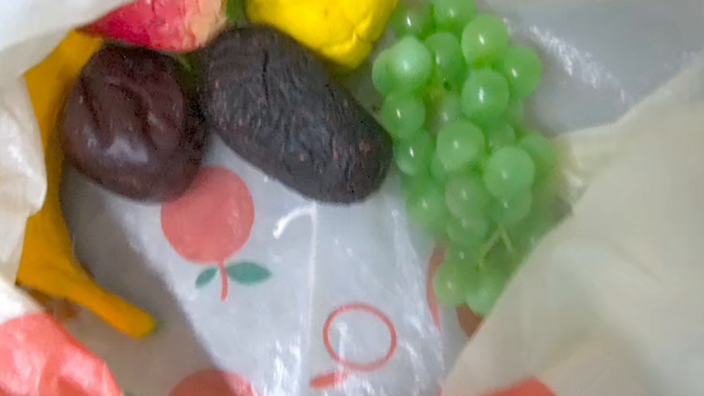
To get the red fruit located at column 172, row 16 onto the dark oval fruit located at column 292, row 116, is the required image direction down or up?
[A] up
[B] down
[B]
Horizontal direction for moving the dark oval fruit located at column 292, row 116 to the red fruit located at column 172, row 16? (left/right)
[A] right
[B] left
[B]
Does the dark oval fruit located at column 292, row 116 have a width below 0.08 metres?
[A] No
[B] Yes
[B]
